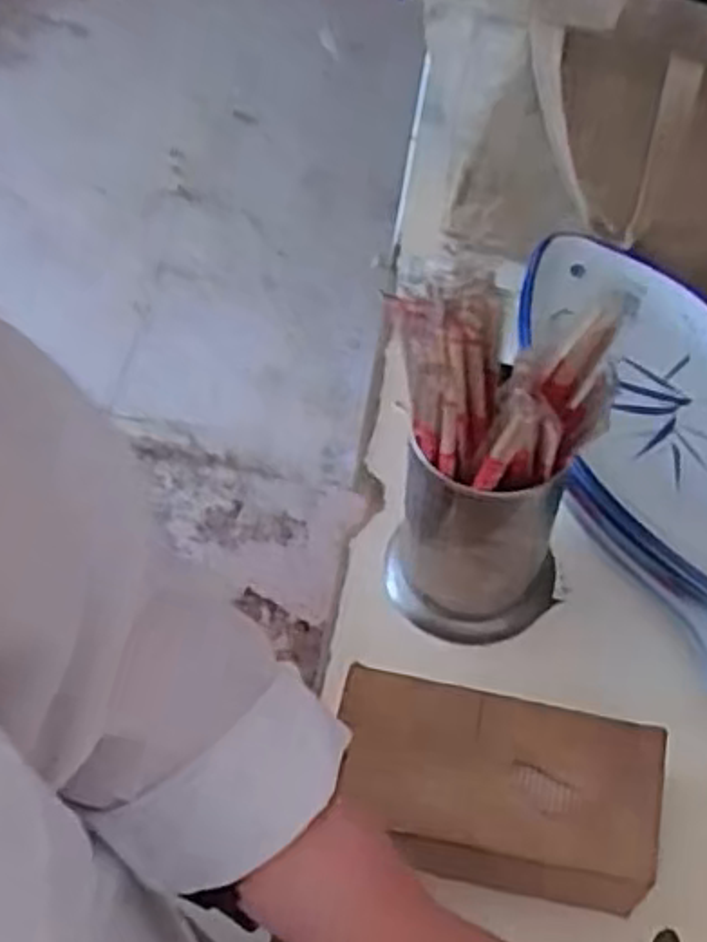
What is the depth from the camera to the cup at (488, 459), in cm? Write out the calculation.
Opposite edges: (488, 277), (442, 639)
True span parallel to the image plane ≈ 22.4 cm
Span in pixels = √((488 - 442)² + (639 - 277)²) = 365 px
Focal length ≈ 1040 px
Distance from the camera = focal length × true span / span in pixels = 1040 × 22.4 / 365 = 63.8 cm
